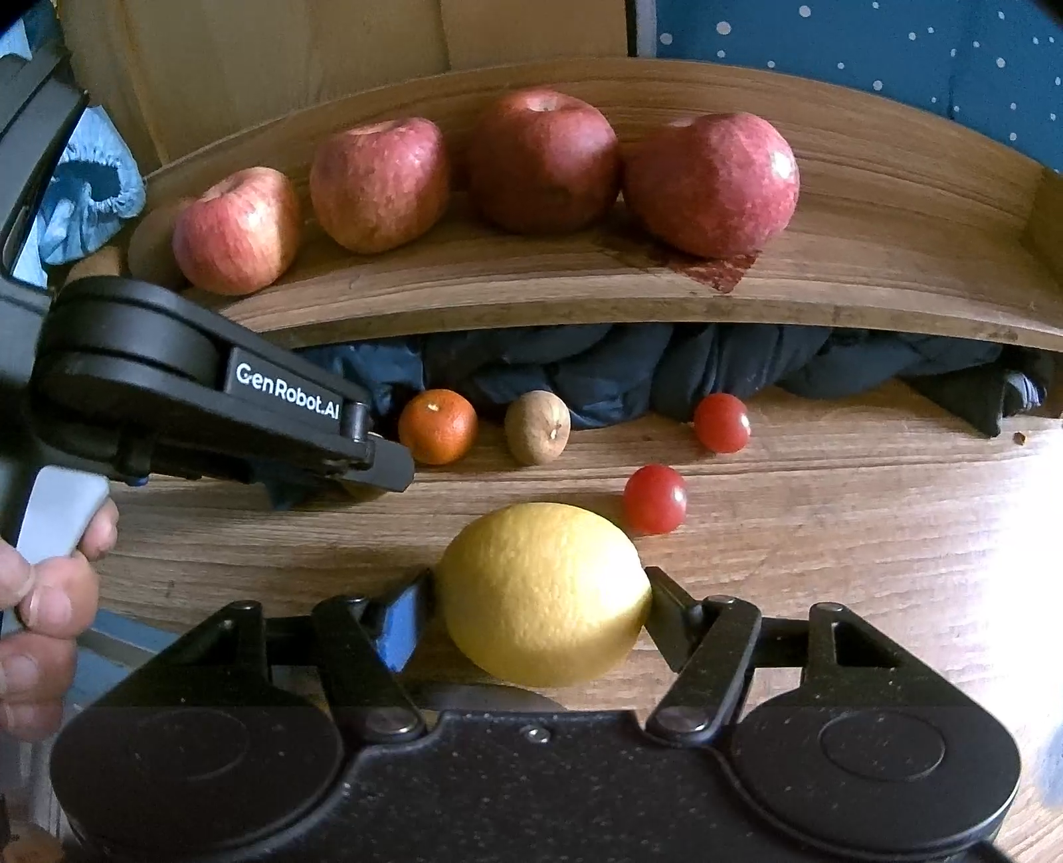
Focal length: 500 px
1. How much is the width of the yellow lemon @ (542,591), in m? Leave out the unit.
0.052
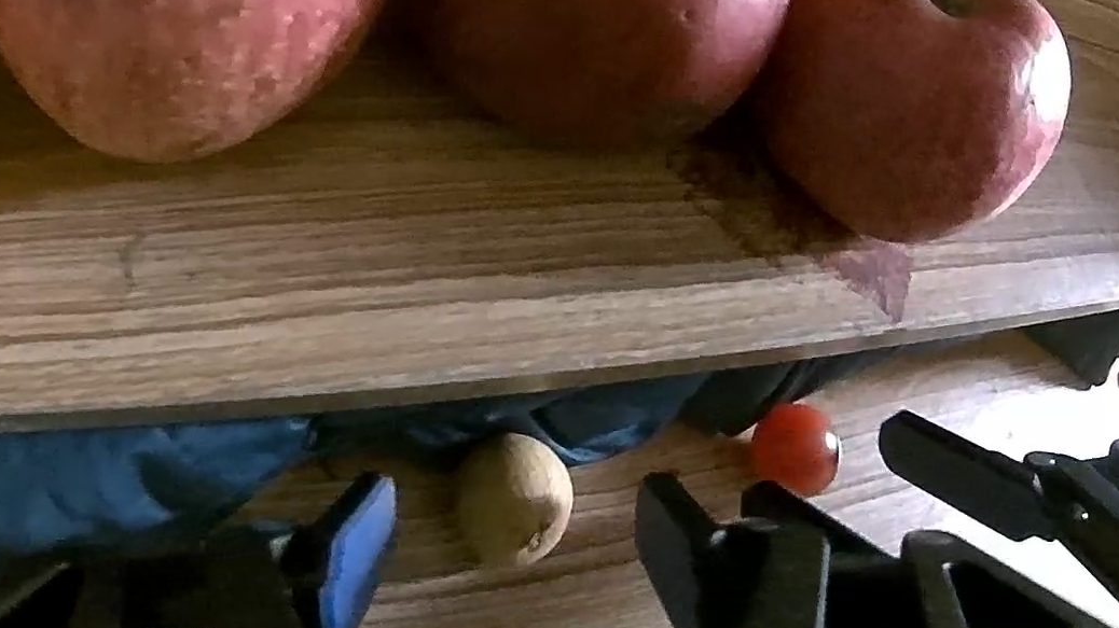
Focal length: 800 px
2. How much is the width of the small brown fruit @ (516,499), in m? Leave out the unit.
0.028
